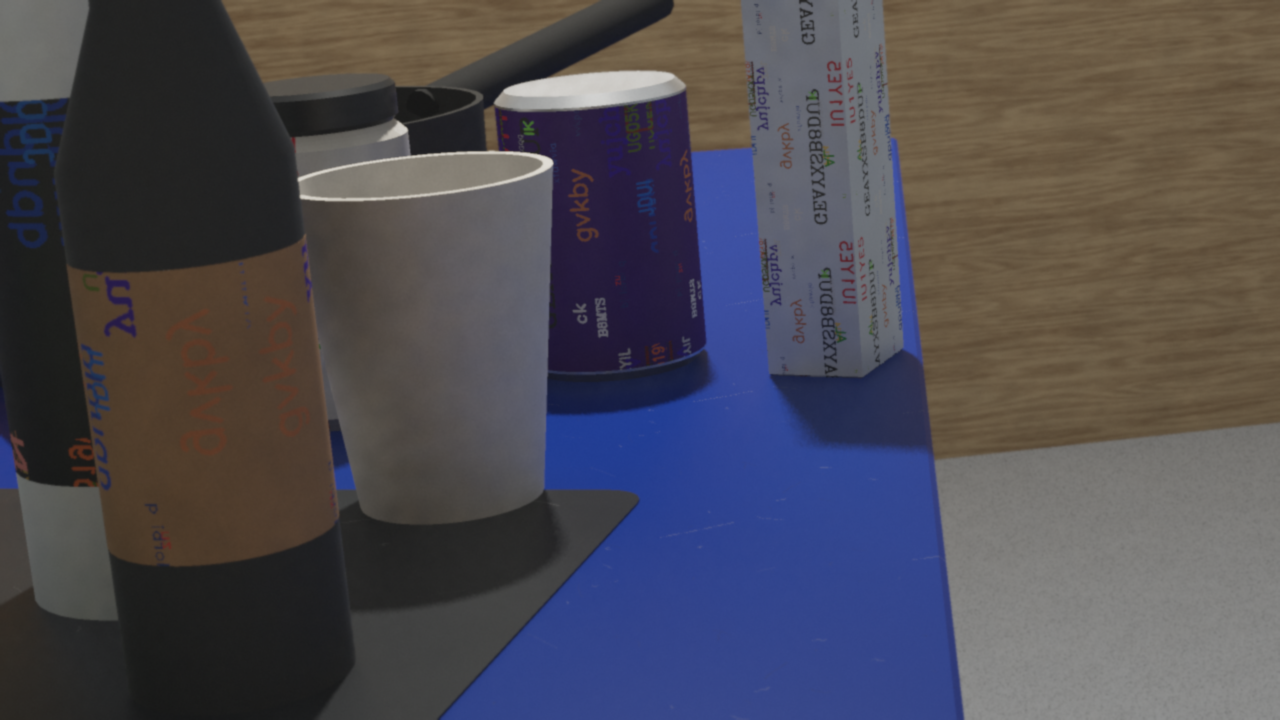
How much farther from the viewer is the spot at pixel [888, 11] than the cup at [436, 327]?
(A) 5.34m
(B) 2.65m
B
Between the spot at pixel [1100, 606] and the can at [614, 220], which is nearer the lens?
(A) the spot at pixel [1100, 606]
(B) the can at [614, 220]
B
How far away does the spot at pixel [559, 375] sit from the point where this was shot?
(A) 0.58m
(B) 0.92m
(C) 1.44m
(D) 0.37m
B
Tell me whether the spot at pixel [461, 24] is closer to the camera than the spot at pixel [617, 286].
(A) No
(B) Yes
A
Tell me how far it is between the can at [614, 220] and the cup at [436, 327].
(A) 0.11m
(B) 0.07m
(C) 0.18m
C
